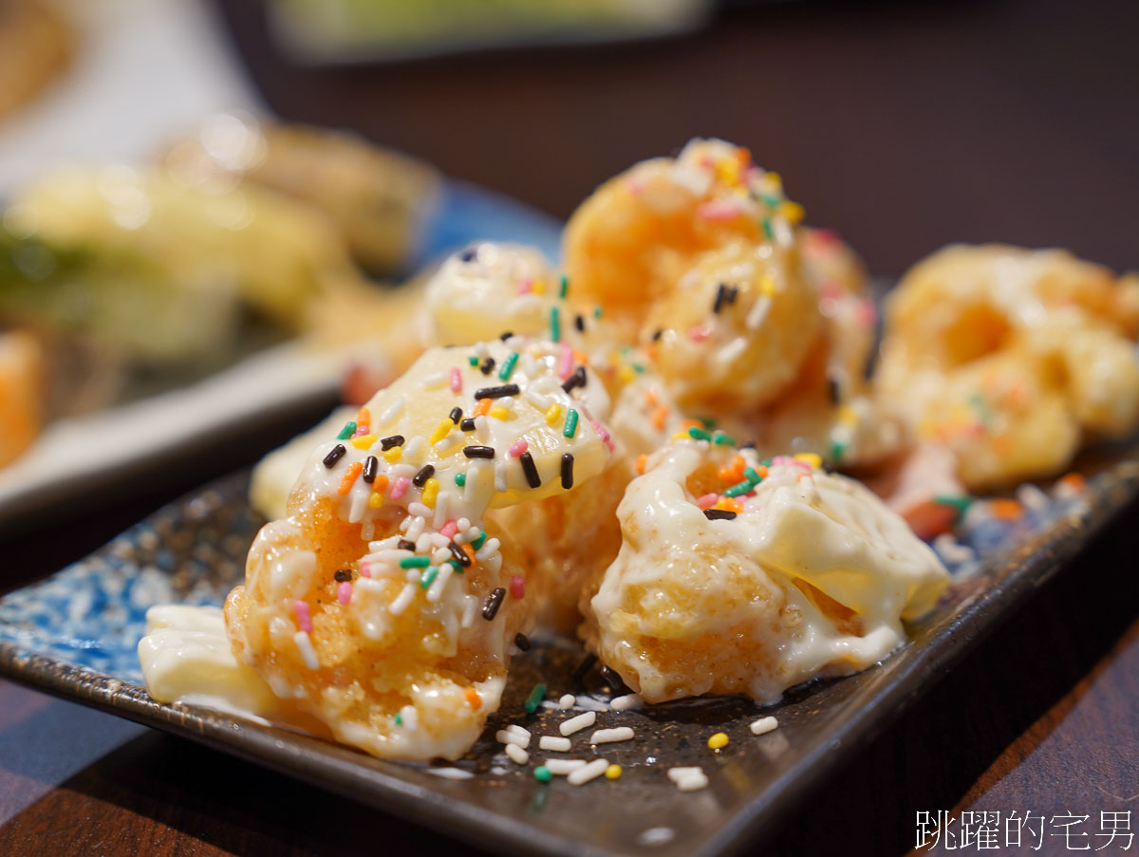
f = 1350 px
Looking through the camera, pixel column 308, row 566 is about 0.185 meters away.
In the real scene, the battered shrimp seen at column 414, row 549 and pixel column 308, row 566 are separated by 0.015 meters, point to point.
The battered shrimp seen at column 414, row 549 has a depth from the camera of 0.186 meters.
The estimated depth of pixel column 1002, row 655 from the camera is 0.222 meters.
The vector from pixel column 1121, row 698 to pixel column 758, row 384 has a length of 0.077 meters.
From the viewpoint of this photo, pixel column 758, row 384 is 0.238 meters away.
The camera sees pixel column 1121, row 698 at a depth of 0.212 meters.
